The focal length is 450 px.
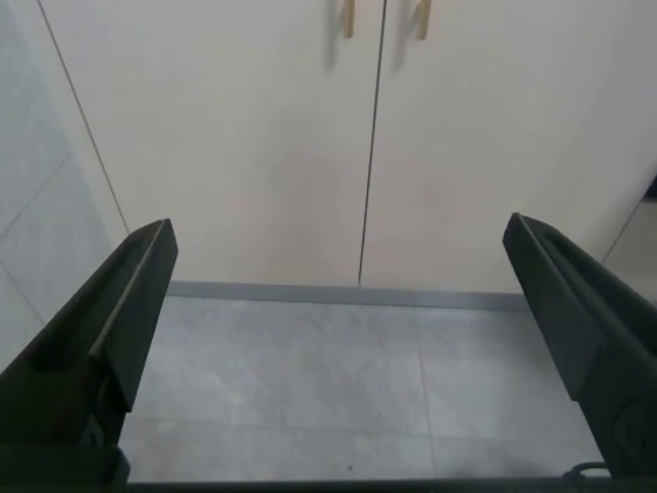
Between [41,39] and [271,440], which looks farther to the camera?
[271,440]

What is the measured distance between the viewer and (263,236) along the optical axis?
78.9 cm

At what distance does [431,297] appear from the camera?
96.8 centimetres

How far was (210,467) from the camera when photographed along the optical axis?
737mm

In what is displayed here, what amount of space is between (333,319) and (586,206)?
51.3cm

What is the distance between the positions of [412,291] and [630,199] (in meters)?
0.39

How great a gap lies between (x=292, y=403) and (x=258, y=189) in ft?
1.32

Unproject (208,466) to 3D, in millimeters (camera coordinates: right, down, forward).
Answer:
(-202, 369, 739)

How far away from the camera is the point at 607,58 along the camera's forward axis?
1.835 ft

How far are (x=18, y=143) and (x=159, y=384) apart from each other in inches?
19.66

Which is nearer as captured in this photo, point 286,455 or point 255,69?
point 255,69

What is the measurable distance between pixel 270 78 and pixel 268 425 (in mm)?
581

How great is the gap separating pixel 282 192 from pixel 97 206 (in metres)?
0.32

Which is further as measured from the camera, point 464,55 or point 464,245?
point 464,245

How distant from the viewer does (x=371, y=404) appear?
830mm

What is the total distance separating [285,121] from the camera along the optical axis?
0.63 meters

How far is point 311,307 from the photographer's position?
3.215ft

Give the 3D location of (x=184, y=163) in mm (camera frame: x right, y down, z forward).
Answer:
(-222, -128, 680)

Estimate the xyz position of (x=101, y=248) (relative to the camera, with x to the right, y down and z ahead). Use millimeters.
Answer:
(-394, 3, 761)

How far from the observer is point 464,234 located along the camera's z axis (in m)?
0.78

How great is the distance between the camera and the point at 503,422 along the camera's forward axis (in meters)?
0.81
